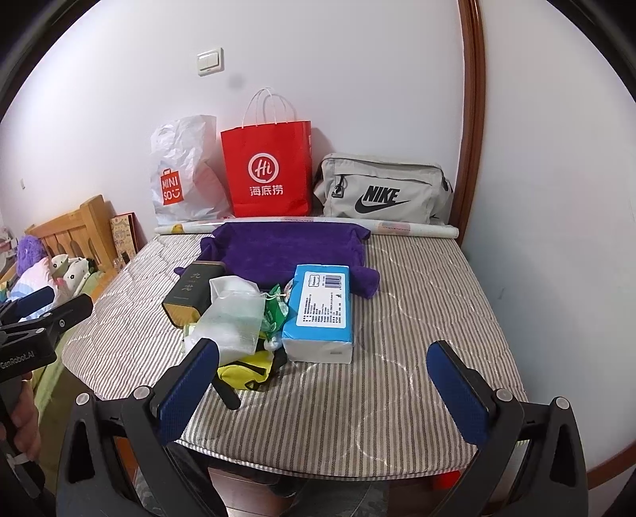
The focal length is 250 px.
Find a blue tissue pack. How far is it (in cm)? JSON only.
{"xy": [318, 329], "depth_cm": 30.5}
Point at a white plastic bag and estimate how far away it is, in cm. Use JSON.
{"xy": [186, 189], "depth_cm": 57.3}
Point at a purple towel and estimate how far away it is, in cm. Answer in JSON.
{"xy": [263, 253], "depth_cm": 54.6}
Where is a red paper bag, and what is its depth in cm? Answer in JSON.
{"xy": [268, 158], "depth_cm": 58.5}
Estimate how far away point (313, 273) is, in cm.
39.6
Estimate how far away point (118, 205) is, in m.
0.777
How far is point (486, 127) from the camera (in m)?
0.512
